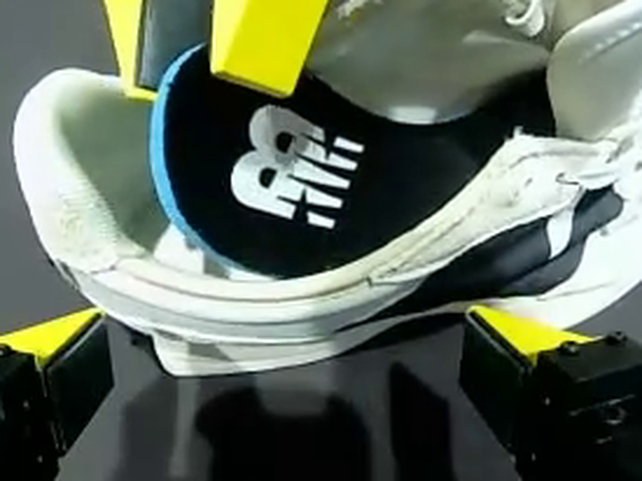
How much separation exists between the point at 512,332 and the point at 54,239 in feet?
0.34

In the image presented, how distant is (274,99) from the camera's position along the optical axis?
13.1cm

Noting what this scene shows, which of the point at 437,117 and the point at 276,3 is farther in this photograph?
the point at 437,117

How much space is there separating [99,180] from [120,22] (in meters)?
0.04

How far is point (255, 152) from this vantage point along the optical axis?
0.13 meters

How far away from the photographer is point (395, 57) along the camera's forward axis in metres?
0.14

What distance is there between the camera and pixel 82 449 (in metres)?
0.18

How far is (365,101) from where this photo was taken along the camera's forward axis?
0.509 feet

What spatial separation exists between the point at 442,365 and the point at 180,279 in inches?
4.70

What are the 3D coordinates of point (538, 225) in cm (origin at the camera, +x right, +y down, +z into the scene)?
(6.1, -0.2, 13.1)

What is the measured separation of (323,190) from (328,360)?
0.08 meters

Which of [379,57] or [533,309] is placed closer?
[379,57]

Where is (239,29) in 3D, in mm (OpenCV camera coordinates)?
(-15, -38, 84)

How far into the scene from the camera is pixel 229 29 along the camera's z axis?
0.276ft

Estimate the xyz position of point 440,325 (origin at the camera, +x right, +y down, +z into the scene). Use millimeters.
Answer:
(49, 36, 198)

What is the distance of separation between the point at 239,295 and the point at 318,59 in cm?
7.2

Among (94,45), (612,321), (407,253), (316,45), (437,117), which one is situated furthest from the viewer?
(94,45)

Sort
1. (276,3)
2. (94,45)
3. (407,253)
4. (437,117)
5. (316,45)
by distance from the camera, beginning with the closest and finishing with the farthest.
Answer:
(276,3)
(407,253)
(316,45)
(437,117)
(94,45)

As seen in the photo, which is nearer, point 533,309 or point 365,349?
point 533,309

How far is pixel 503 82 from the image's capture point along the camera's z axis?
0.508ft

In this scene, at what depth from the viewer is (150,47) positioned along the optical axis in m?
0.10

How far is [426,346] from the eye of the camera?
195 millimetres

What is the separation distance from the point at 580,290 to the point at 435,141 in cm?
8.1
